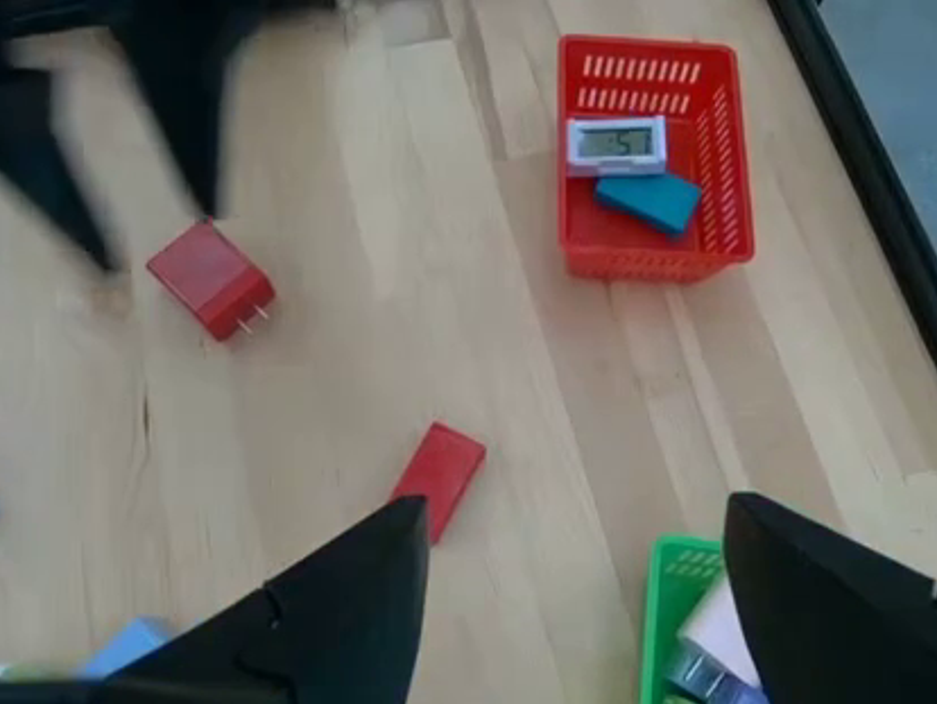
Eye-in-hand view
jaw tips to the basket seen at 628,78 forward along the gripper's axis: 42.8 cm
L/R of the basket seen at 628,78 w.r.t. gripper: Right
